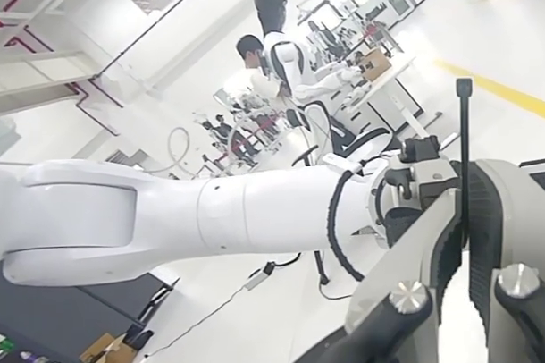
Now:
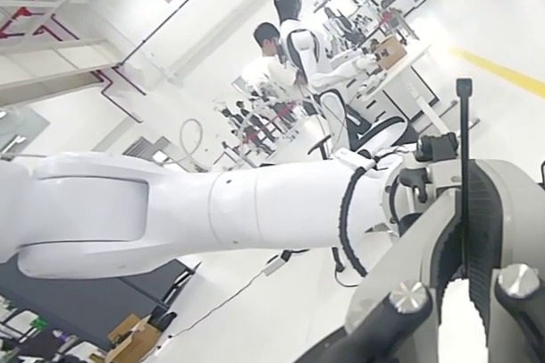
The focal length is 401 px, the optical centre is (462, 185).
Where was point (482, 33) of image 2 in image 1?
[466, 46]
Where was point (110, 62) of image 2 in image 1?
[86, 74]
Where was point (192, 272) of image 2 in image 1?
[170, 288]
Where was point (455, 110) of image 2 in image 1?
[441, 119]
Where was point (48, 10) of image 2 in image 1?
[21, 21]
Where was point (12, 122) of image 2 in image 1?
out of view
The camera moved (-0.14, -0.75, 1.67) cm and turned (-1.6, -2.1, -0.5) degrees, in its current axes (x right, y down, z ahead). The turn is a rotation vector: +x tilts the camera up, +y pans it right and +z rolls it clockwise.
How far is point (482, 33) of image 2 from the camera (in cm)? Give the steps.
Same point in image 1: (466, 46)
Lens distortion: small
Corrected for the turn = (466, 46) rotated by (1.6, 2.1, 0.5) degrees = (482, 33)
Shift in x = 482 - 482 = 0 px, too small to triangulate
Depth by eye ≈ 460.5 cm
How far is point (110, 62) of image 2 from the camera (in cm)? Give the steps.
Same point in image 1: (86, 74)
Lens distortion: small
Corrected for the turn = (86, 74) rotated by (1.6, 2.1, 0.5) degrees = (111, 63)
Shift in x = 111 - 110 = 1 px, too small to triangulate
Depth by eye ≈ 551.2 cm
